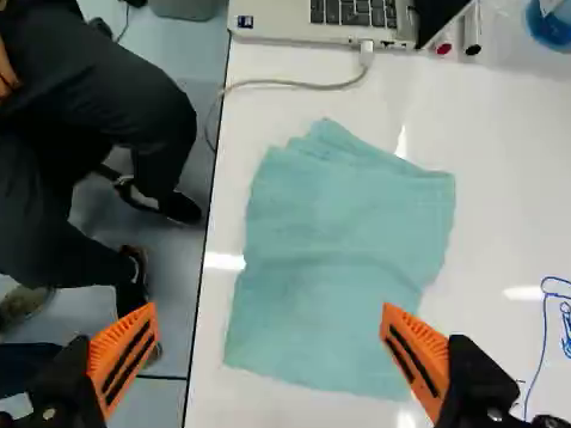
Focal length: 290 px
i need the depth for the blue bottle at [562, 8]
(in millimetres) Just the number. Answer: 314
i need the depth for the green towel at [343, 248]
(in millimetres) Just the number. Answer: 256
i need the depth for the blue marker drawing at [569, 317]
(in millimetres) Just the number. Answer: 270
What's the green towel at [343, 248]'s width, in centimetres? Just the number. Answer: 17.3
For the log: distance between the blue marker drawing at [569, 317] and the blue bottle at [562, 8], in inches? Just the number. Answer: 13.9
